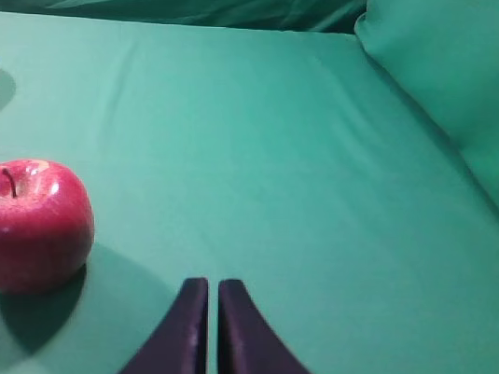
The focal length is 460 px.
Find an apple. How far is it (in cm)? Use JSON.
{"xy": [22, 222], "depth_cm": 24.1}
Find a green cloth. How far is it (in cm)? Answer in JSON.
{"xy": [433, 26], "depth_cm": 44.4}
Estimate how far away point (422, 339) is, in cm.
26.8
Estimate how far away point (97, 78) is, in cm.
52.0
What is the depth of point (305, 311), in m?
0.281
